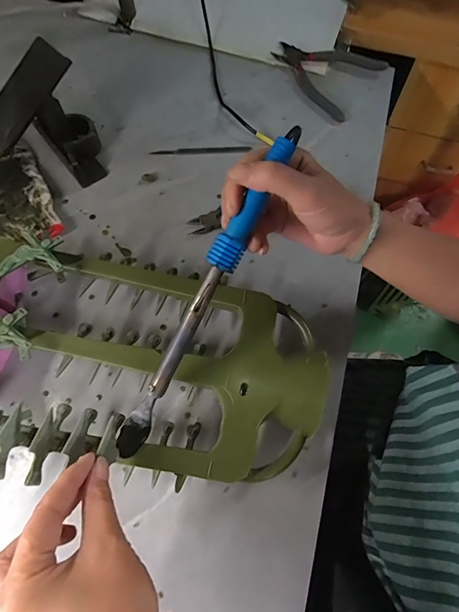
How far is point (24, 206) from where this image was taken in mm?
483

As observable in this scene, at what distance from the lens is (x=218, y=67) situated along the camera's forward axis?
1.914 ft

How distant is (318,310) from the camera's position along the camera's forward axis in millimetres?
420

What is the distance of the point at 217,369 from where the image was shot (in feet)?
1.106

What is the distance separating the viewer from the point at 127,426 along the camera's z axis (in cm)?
31.8

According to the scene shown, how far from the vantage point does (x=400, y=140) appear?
2.552 feet

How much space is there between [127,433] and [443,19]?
0.848 meters

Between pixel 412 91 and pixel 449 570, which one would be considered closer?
pixel 449 570

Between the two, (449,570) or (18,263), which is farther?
(18,263)

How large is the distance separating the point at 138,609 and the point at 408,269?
1.061 feet

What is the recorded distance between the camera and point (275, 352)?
0.335 metres

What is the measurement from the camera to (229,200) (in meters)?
0.274

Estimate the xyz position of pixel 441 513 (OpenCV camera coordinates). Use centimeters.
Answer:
(17.8, 17.4, 29.1)

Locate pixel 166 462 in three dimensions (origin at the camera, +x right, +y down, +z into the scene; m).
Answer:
(-0.052, 0.131, 0.313)

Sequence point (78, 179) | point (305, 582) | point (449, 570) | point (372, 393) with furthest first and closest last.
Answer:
point (78, 179)
point (372, 393)
point (305, 582)
point (449, 570)

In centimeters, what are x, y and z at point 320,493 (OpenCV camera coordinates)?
(8.9, 18.2, 34.7)

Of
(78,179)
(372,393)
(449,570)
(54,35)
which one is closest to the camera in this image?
(449,570)

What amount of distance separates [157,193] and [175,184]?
26 millimetres

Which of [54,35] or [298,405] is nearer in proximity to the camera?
[298,405]

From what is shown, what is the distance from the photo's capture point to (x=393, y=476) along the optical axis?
331mm

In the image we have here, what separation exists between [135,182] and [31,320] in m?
0.220

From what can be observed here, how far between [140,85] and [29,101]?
0.604ft

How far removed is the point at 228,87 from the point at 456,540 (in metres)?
0.637
